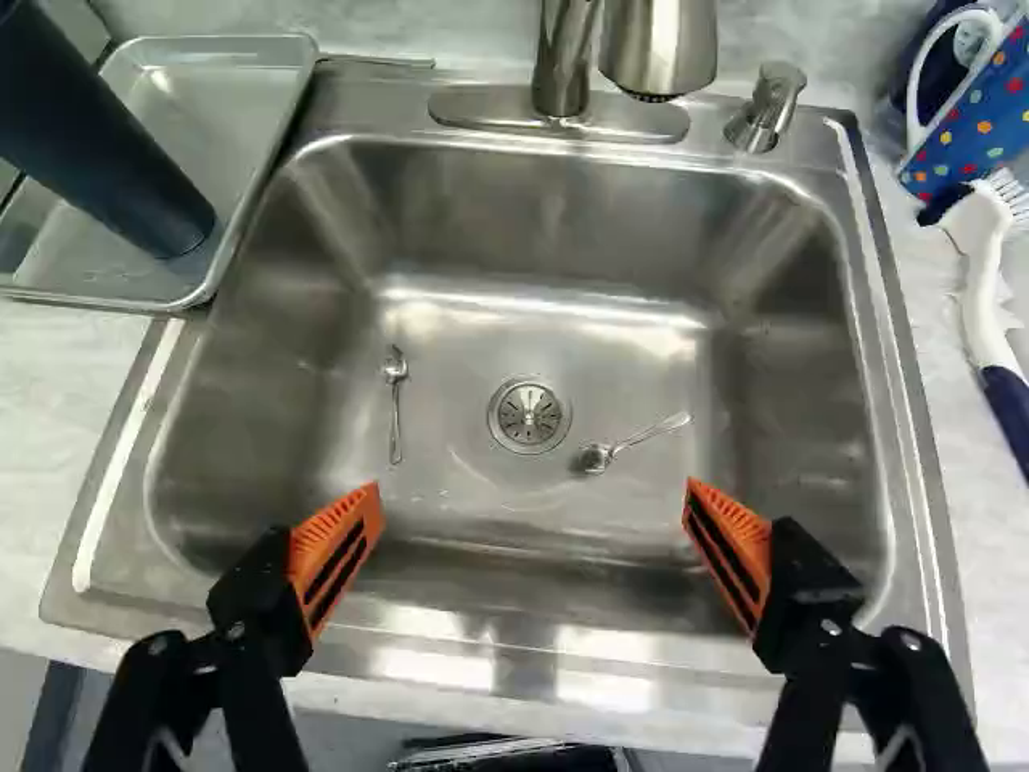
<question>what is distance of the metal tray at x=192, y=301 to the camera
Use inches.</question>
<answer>Close to 11.3 inches.</answer>
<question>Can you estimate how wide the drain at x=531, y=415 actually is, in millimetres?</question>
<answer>107 millimetres wide.</answer>
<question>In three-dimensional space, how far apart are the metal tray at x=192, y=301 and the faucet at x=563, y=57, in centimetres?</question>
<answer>Close to 34.9 centimetres.</answer>
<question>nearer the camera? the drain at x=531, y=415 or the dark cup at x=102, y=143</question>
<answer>I'd say the dark cup.</answer>
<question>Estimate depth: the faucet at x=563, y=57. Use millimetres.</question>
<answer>About 309 millimetres from the camera.</answer>
